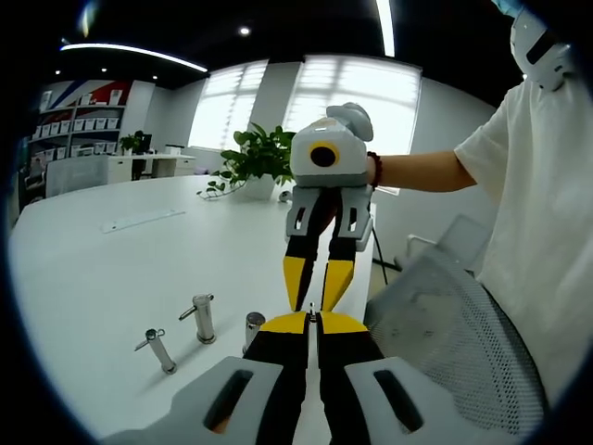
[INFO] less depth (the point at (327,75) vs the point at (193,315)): the point at (193,315)
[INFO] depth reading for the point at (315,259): 181 mm
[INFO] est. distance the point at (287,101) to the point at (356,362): 2998 mm
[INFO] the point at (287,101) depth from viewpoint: 2401 mm
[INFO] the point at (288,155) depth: 846 mm
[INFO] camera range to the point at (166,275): 261 mm
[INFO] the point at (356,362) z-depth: 60 mm
